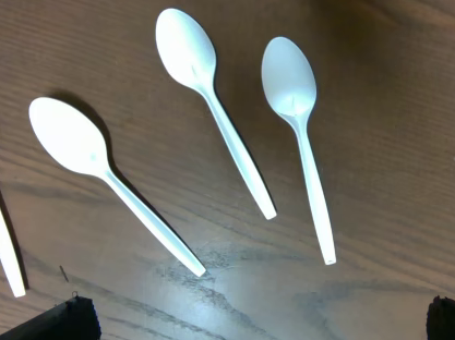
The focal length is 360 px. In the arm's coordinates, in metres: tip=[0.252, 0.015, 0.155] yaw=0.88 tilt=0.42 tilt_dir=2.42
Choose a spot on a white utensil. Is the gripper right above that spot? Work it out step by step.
White utensil: pixel (186, 49)
Where the gripper would land: (252, 231)
Gap right in the picture ≈ -0.049 m
Gap up in the picture ≈ 0.130 m
Picture right, in the arm's axes = (cos(yaw), sin(yaw)) = (cos(0.88), sin(0.88)) = (0.637, 0.771)
Picture up, in the arm's axes = (-sin(yaw), cos(yaw)) = (-0.771, 0.637)
Move = gap right * picture right + gap up * picture up = -0.049 * (0.637, 0.771) + 0.130 * (-0.771, 0.637) = (-0.131, 0.045) m
Target = tip + move = (0.252, 0.015) + (-0.131, 0.045) = (0.121, 0.060) m
Length of the move = sqrt((-0.131)^2 + 0.045^2) = 0.139 m
Lined up (within 0.02 m)? 0.139 >= 0.02, so no
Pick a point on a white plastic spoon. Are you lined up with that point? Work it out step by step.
White plastic spoon: pixel (288, 73)
Where the gripper would land: (252, 231)
Gap right in the picture ≈ 0.024 m
Gap up in the picture ≈ 0.115 m
Picture right, in the arm's axes = (cos(yaw), sin(yaw)) = (cos(0.88), sin(0.88)) = (0.637, 0.771)
Picture up, in the arm's axes = (-sin(yaw), cos(yaw)) = (-0.771, 0.637)
Move = gap right * picture right + gap up * picture up = 0.024 * (0.637, 0.771) + 0.115 * (-0.771, 0.637) = (-0.073, 0.092) m
Target = tip + move = (0.252, 0.015) + (-0.073, 0.092) = (0.179, 0.107) m
Length of the move = sqrt((-0.073)^2 + 0.092^2) = 0.117 m
Lined up (within 0.02 m)? 0.117 >= 0.02, so no
